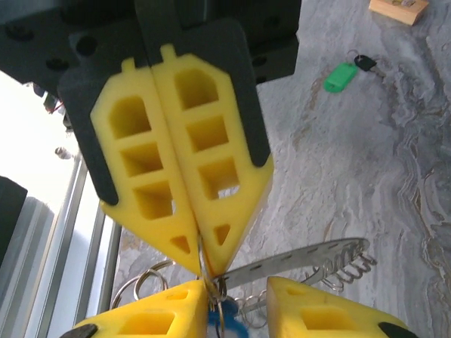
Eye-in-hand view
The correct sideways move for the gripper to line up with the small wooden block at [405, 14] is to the right.
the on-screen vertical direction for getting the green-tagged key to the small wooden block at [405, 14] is up
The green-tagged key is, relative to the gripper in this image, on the right.
